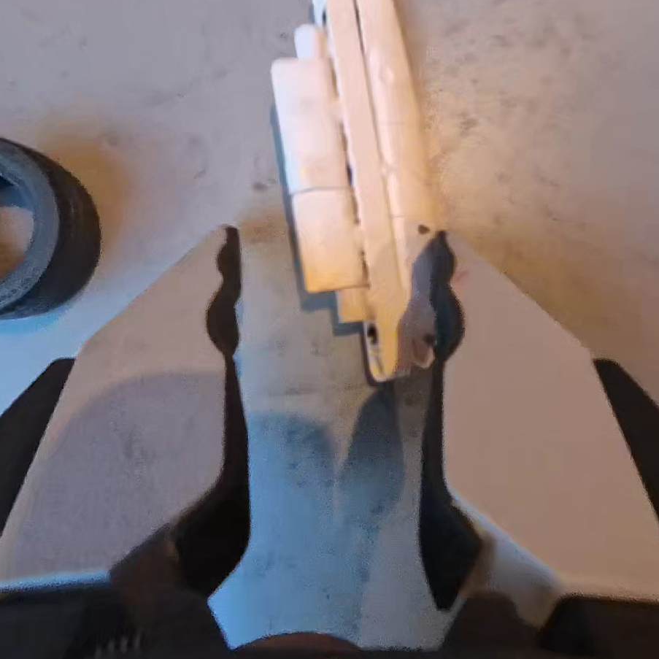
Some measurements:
How far would I have to move to get from pixel (x=611, y=575) to pixel (x=271, y=19) in a straight line?
Options: 0.149 m | 0.484 m | 0.083 m | 0.269 m
Answer: 0.149 m
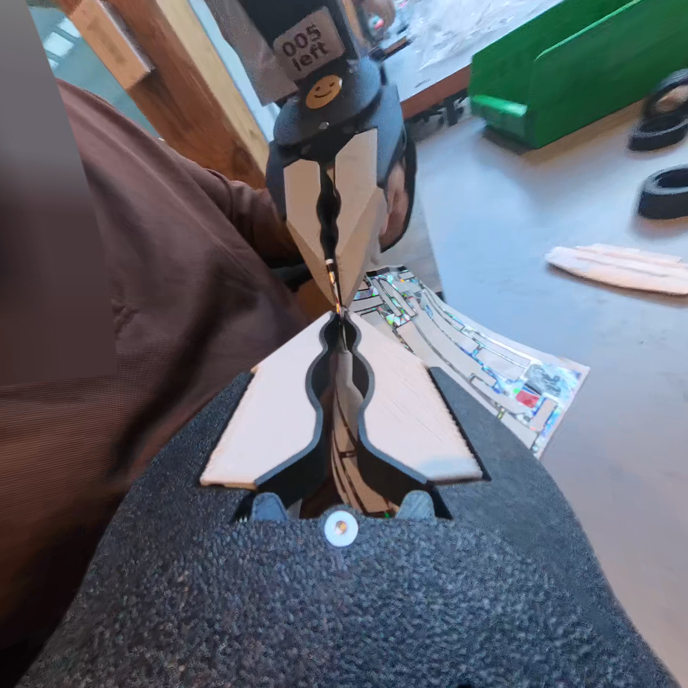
How far would I have to move to get from pixel (x=370, y=80) to pixel (x=232, y=125) in a straight line?
Options: 1.411 m | 0.694 m
Answer: 0.694 m
